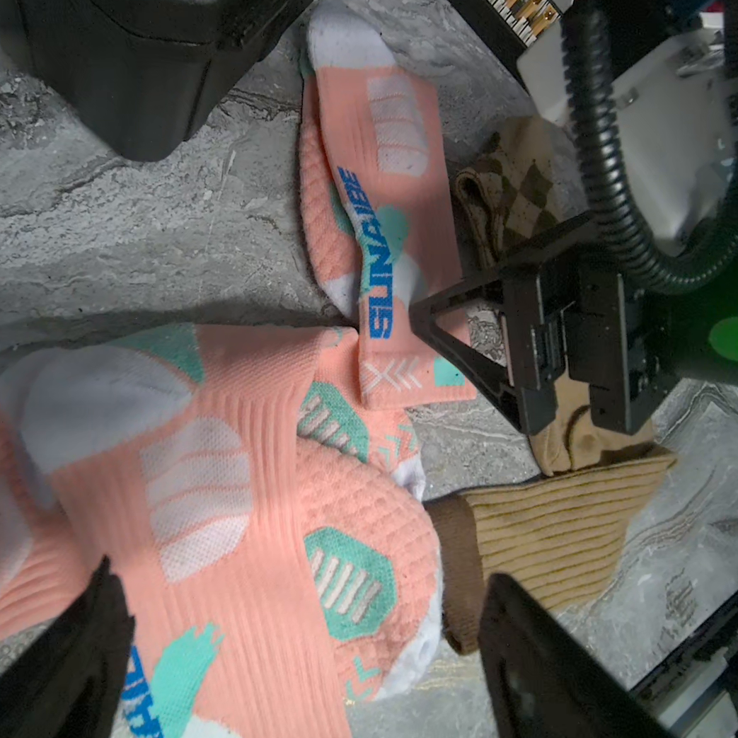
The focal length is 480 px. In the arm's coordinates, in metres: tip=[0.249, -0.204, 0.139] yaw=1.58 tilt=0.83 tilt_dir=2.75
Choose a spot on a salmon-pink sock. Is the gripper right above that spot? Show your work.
Salmon-pink sock: pixel (197, 491)
Going straight down, the gripper lands at: (205, 541)
Gap right in the image ≈ -0.005 m
Gap up in the image ≈ 0.018 m
Image right, in the arm's axes = (cos(yaw), sin(yaw)) = (cos(1.58), sin(1.58)) = (-0.009, 1.000)
Image up, in the arm's axes = (-sin(yaw), cos(yaw)) = (-1.000, -0.009)
Move = gap right * image right + gap up * image up = -0.005 * (-0.009, 1.000) + 0.018 * (-1.000, -0.009) = (-0.018, -0.005) m
Target = tip + move = (0.249, -0.204) + (-0.018, -0.005) = (0.231, -0.209) m
Length of the move = sqrt((-0.018)^2 + (-0.005)^2) = 0.019 m
Lined up (within 0.02 m)? 0.019 < 0.02, so yes
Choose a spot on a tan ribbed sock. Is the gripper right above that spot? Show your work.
Tan ribbed sock: pixel (557, 521)
Going straight down, the gripper lands at: (205, 541)
Gap right in the image ≈ 0.204 m
Gap up in the image ≈ -0.001 m
Image right, in the arm's axes = (cos(yaw), sin(yaw)) = (cos(1.58), sin(1.58)) = (-0.009, 1.000)
Image up, in the arm's axes = (-sin(yaw), cos(yaw)) = (-1.000, -0.009)
Move = gap right * image right + gap up * image up = 0.204 * (-0.009, 1.000) + (-0.001) * (-1.000, -0.009) = (-0.001, 0.204) m
Target = tip + move = (0.249, -0.204) + (-0.001, 0.204) = (0.248, 0.000) m
Length of the move = sqrt((-0.001)^2 + 0.204^2) = 0.204 m
Lined up (within 0.02 m)? 0.204 >= 0.02, so no
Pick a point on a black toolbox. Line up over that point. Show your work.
Black toolbox: pixel (116, 28)
Going straight down, the gripper lands at: (205, 541)
Gap right in the image ≈ -0.049 m
Gap up in the image ≈ 0.144 m
Image right, in the arm's axes = (cos(yaw), sin(yaw)) = (cos(1.58), sin(1.58)) = (-0.009, 1.000)
Image up, in the arm's axes = (-sin(yaw), cos(yaw)) = (-1.000, -0.009)
Move = gap right * image right + gap up * image up = -0.049 * (-0.009, 1.000) + 0.144 * (-1.000, -0.009) = (-0.144, -0.050) m
Target = tip + move = (0.249, -0.204) + (-0.144, -0.050) = (0.105, -0.254) m
Length of the move = sqrt((-0.144)^2 + (-0.050)^2) = 0.152 m
Lined up to begin with (within 0.02 m)? 0.152 >= 0.02, so no
